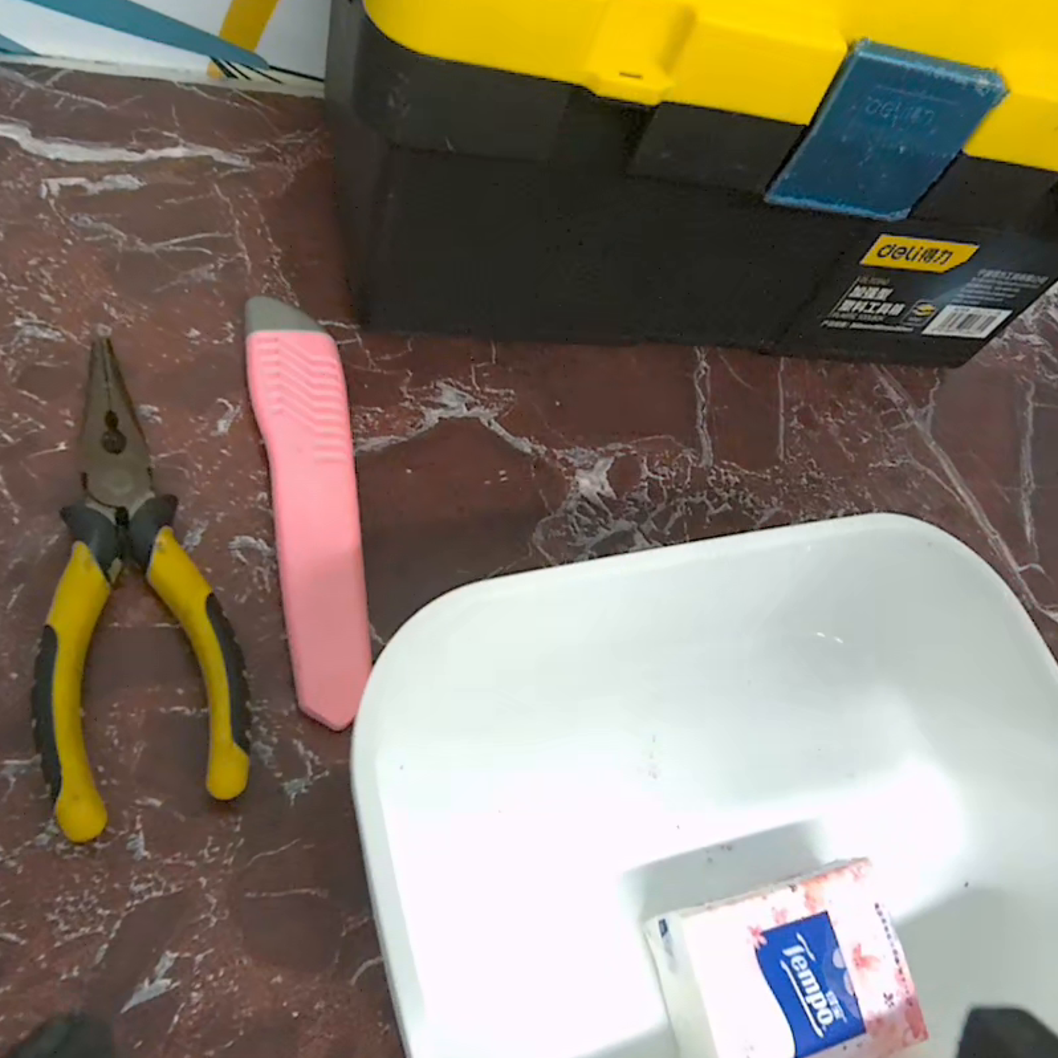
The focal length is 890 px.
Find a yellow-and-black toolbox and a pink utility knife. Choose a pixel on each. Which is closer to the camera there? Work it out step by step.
Yellow-and-black toolbox: pixel (788, 41), depth: about 27.0 cm
Pink utility knife: pixel (292, 362), depth: about 32.8 cm
Compare the depths: 27.0 < 32.8
Closer to the camera: yellow-and-black toolbox
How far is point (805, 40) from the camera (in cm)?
27.1
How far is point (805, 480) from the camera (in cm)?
41.0
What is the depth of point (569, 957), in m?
0.274
